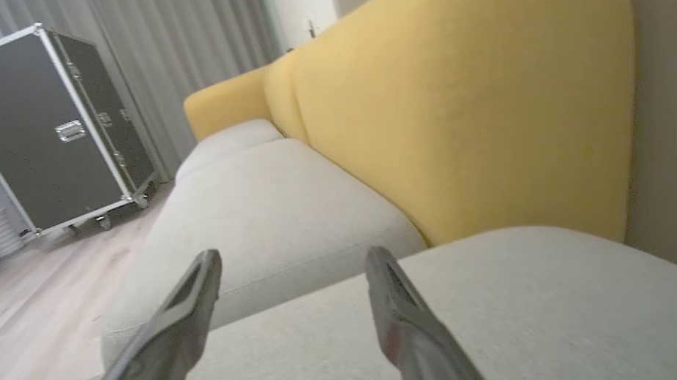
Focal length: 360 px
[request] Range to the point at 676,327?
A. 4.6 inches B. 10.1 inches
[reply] B
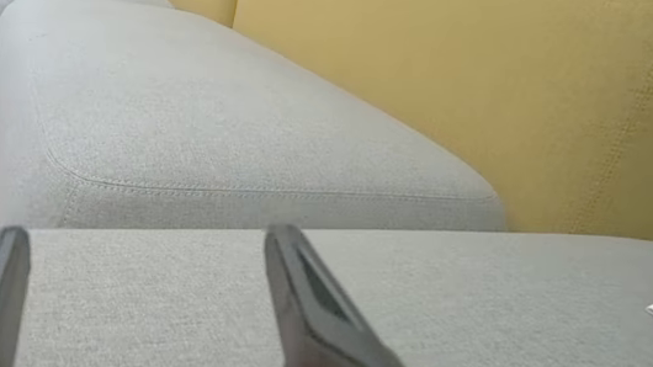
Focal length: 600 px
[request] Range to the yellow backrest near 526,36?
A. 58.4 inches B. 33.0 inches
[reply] B
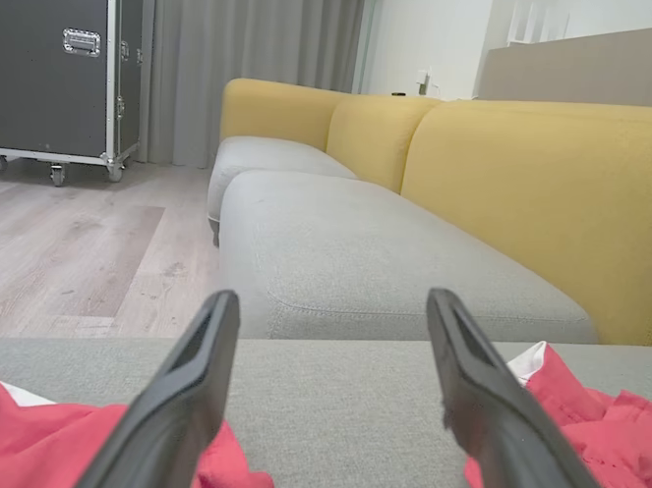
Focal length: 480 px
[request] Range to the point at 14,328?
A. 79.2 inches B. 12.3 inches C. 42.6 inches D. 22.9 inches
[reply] C
